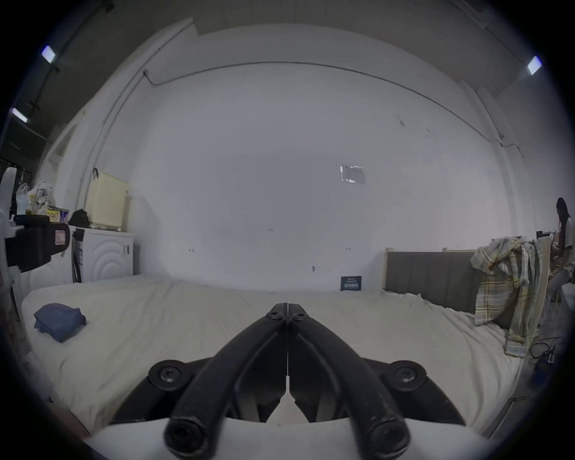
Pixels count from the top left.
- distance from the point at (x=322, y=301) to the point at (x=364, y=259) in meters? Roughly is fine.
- 0.6 metres
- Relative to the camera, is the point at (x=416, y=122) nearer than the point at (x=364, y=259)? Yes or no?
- No
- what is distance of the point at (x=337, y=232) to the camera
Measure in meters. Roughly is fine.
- 1.3 metres
